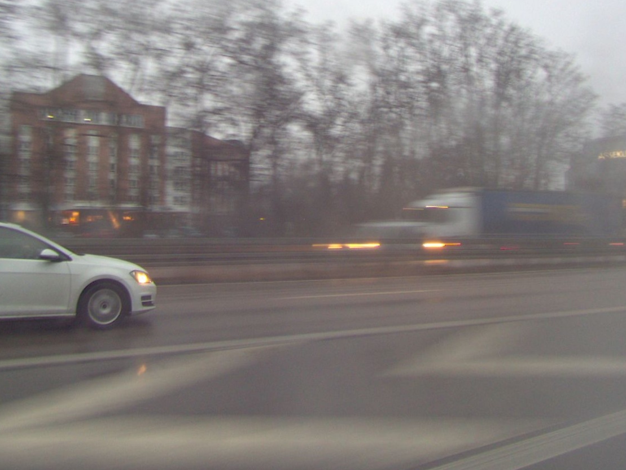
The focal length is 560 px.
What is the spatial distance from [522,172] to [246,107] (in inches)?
948

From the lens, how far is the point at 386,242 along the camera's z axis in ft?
61.0

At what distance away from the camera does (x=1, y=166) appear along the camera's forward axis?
33.0 m

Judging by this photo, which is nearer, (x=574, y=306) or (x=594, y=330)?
(x=594, y=330)

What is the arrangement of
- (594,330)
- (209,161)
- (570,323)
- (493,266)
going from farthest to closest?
(209,161) > (493,266) > (570,323) > (594,330)

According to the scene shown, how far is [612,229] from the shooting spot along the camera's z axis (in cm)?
4139

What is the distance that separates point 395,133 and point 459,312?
3369 cm

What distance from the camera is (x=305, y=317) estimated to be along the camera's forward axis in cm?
887

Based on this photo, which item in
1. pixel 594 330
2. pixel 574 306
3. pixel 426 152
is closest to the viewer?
pixel 594 330

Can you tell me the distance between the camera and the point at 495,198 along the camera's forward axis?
35.3 m

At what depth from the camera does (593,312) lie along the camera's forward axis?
9876mm

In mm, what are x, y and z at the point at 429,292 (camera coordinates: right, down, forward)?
(2533, 1204, 12765)

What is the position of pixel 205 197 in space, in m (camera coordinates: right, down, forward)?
(-7.92, -2.66, 40.01)

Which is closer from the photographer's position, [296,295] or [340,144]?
[296,295]

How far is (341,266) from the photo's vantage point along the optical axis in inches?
740

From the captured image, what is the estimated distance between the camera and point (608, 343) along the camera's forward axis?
288 inches

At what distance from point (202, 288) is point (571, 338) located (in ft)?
31.3

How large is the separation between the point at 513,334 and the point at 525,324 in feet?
2.91

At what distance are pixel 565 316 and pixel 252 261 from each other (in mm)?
8656

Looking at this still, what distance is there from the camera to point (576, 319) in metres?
9.42

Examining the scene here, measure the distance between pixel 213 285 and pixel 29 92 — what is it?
20941 millimetres

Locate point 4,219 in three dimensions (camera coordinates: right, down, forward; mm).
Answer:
(-19752, -932, 33704)

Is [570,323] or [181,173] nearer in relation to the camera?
[570,323]
